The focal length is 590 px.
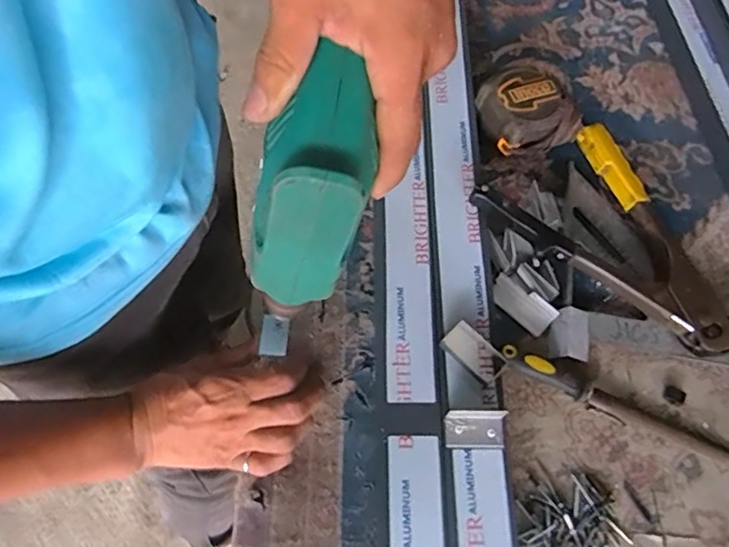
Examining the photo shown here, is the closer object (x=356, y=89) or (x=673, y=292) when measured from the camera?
(x=356, y=89)

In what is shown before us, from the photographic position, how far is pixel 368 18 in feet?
0.858

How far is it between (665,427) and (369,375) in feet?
0.816

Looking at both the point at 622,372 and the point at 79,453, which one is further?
the point at 622,372

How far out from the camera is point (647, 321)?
0.515 metres

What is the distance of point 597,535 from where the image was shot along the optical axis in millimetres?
448

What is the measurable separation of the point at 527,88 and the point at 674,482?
1.201ft

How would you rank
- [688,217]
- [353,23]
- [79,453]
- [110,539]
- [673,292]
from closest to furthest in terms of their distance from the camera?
[353,23], [79,453], [673,292], [688,217], [110,539]

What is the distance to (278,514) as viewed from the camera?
44.4 cm

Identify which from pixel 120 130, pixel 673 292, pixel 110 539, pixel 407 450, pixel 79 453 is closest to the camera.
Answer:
pixel 120 130

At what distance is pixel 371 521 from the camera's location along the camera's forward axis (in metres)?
0.448

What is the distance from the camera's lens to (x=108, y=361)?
468mm

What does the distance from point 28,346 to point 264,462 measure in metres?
0.188

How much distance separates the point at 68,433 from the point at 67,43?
10.18 inches

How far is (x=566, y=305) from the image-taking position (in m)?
0.508

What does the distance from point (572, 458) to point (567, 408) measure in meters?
0.040

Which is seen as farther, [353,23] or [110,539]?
[110,539]

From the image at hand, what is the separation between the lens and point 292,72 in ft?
0.904

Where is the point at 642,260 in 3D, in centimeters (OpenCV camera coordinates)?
(25.7, -1.2, 53.9)

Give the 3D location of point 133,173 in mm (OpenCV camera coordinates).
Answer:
(-135, -58, 342)

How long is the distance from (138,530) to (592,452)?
0.962 metres

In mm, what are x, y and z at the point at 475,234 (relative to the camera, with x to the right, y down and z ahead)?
(100, -35, 523)

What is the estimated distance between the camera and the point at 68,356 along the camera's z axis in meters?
0.450
